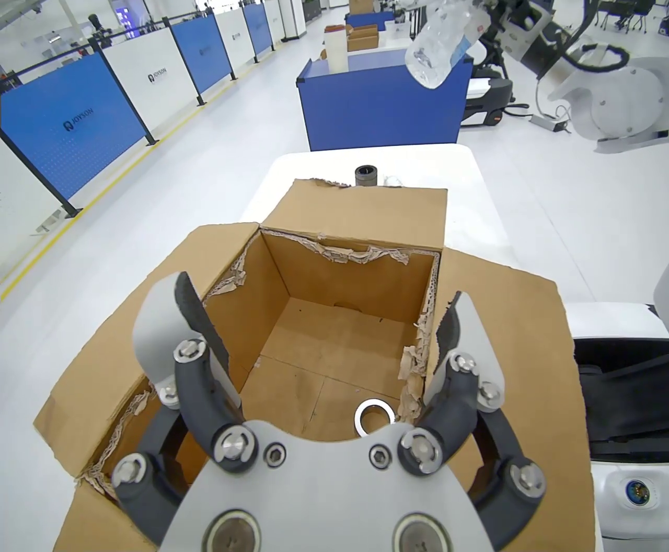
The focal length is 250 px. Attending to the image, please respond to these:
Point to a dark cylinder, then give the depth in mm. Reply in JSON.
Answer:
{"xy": [368, 175], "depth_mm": 552}

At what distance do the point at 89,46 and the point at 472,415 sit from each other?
3872 mm

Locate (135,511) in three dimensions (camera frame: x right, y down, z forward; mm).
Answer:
(-56, 67, 67)

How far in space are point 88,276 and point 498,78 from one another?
3.511 meters

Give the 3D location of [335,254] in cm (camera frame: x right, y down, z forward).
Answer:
(1.4, -3.6, 32.6)

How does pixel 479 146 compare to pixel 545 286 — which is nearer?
pixel 545 286

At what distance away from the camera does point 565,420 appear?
16.7 cm

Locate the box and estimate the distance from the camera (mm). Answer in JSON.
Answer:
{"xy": [334, 334], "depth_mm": 388}

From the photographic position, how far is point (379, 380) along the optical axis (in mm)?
335

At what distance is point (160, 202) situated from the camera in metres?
2.093

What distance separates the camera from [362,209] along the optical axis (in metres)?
0.332

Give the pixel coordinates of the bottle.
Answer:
(443,45)

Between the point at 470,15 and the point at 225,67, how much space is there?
534.3 centimetres

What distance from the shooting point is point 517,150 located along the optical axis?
5.984 feet

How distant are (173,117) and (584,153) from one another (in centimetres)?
465.3

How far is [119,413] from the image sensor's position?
0.199 metres

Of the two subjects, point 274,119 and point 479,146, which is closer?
point 479,146

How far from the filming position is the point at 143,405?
21.5cm

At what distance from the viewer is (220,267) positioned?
29.2cm

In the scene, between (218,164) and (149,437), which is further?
(218,164)

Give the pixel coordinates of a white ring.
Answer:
(375, 416)
